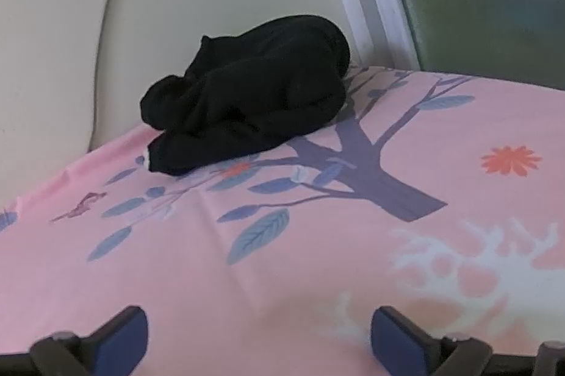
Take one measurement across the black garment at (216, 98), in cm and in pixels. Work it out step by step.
Physical size ~ 19.1 cm
Opposite edges: (143, 120), (349, 60)
Size in the image = sqrt((349 - 143)**2 + (120 - 60)**2) = 215 px
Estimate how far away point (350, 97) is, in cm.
40.7
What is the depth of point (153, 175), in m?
0.42
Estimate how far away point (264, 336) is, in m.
0.18
